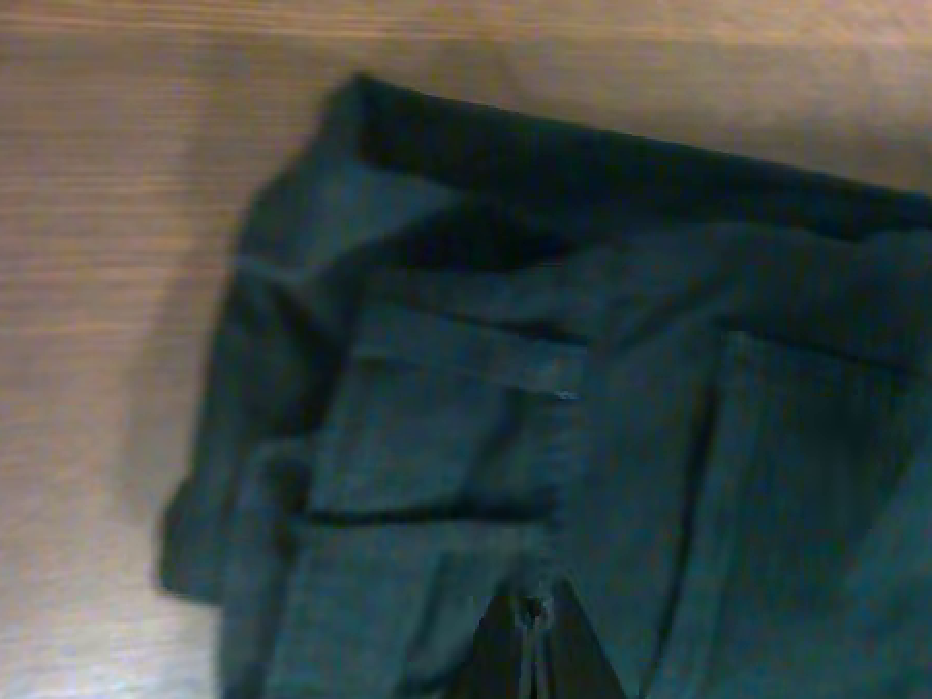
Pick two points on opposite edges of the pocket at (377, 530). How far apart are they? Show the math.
Real size ≈ 7.8 cm
Endpoints: (300, 507), (514, 571)
Apparent size = √((514 - 300)² + (571 - 507)²) = 223 px
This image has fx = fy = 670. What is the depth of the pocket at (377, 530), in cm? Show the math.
Depth = focal length × real size / apparent size = 670 × 7.8 / 223 = 23.4 cm
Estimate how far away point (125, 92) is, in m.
0.23
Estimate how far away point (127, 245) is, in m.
0.23
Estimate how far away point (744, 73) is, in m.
0.26
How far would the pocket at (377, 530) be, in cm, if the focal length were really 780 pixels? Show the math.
Depth = focal length × real size / apparent size = 780 × 7.8 / 223 = 27.3 cm
